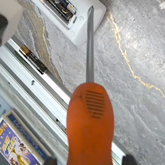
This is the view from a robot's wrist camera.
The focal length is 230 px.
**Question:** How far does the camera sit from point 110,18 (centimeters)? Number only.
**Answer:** 22.0

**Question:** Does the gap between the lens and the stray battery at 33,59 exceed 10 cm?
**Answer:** yes

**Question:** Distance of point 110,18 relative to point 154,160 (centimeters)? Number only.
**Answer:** 14.8

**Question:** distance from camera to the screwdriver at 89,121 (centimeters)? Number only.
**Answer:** 10.1

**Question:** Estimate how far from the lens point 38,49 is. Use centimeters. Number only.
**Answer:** 28.0

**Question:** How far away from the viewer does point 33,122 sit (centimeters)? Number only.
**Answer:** 33.1

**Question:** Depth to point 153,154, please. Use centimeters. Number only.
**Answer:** 25.8

